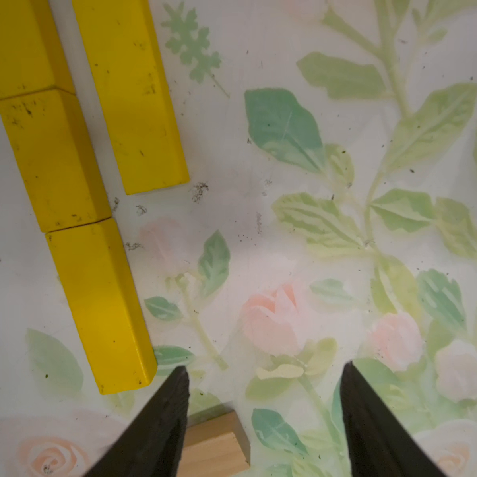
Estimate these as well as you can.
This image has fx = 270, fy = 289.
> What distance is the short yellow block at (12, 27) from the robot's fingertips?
It's 17.5 cm.
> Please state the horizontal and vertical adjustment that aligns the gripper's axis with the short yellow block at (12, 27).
Go 11.1 cm to the left and 11.0 cm up.
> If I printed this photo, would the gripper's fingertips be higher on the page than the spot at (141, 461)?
Yes.
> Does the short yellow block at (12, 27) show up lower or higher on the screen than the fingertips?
The short yellow block at (12, 27) is higher in the photo.
